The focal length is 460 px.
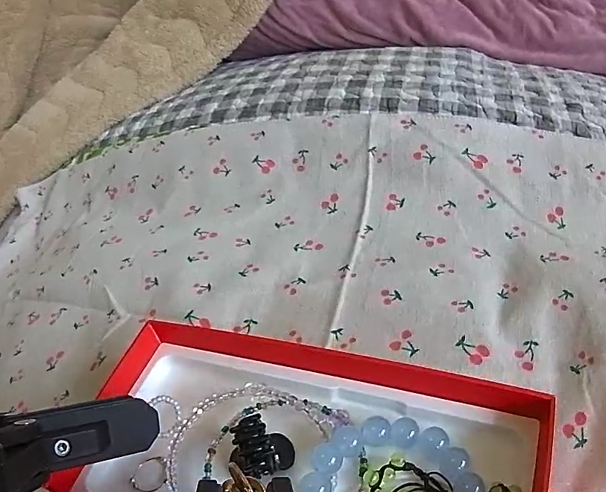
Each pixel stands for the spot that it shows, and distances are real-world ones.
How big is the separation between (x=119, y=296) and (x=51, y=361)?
6.5cm

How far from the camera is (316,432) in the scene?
16.2cm

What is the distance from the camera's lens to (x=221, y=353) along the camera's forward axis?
0.196 m

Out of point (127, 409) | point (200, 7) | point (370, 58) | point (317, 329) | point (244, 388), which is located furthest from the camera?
point (200, 7)

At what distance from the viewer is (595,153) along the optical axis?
28.2 cm

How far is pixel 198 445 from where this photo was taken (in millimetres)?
161

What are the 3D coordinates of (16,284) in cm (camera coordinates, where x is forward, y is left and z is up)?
(36.4, 26.0, -2.2)

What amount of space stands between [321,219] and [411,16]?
0.330 meters

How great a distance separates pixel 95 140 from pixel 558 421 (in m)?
0.515

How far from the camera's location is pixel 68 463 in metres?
0.111

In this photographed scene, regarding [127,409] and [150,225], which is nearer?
[127,409]

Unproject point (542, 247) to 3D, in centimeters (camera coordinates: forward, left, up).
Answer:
(26.0, -14.8, 0.8)

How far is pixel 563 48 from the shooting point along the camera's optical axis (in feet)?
1.421

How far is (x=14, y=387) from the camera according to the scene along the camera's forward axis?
0.847ft

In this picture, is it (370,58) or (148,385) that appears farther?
(370,58)

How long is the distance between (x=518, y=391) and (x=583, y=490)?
0.220 feet

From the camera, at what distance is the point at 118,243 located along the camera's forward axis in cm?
33.5
